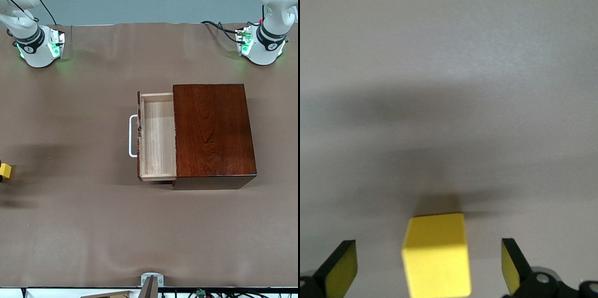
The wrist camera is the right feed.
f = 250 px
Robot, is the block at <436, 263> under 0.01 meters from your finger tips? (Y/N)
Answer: N
